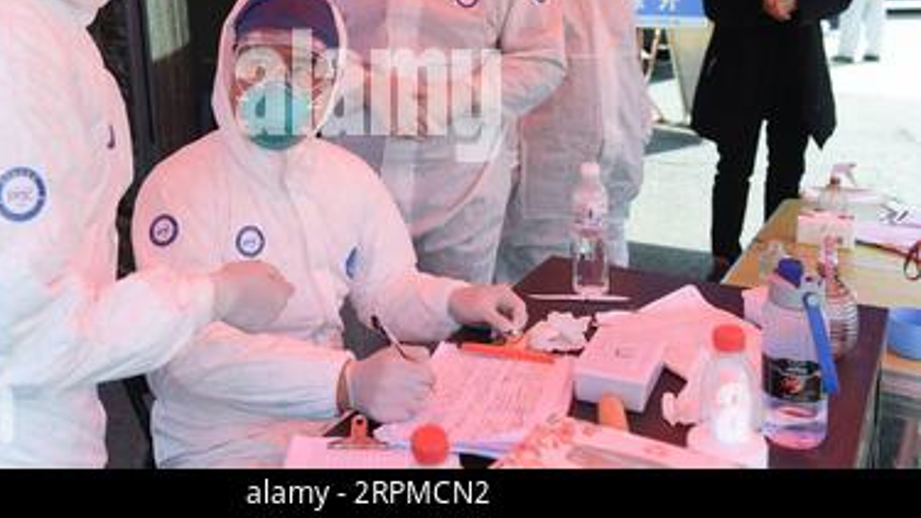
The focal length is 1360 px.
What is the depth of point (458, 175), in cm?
277.2
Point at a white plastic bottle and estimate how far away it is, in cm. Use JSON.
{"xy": [796, 359], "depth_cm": 176.9}
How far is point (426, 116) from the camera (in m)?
2.659
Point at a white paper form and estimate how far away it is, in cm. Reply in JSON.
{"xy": [487, 401], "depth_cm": 181.0}
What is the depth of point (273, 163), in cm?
206.1
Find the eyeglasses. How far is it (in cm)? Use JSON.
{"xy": [283, 65], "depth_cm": 208.0}
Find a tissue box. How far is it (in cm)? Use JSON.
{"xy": [620, 369], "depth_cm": 182.5}
